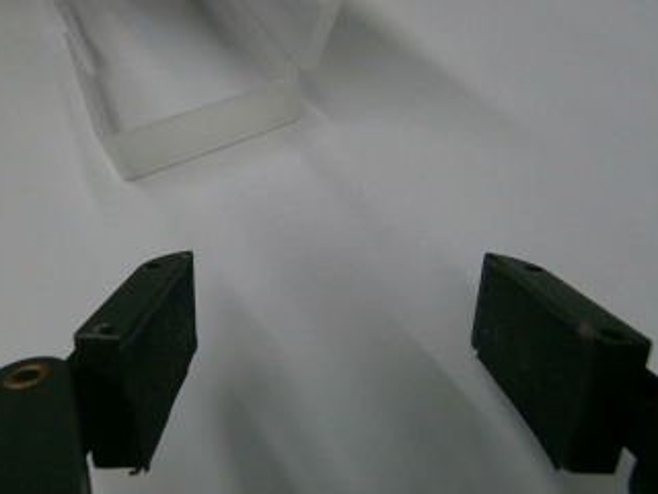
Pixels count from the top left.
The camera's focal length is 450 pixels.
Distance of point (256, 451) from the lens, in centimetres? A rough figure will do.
~10 centimetres
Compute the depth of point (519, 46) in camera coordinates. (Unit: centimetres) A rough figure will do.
~20 centimetres
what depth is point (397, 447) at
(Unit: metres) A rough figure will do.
~0.11 metres
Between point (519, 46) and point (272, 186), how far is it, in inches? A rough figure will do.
~5 inches
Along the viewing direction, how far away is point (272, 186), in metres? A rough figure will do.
~0.15 metres
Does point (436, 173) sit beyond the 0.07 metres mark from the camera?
Yep
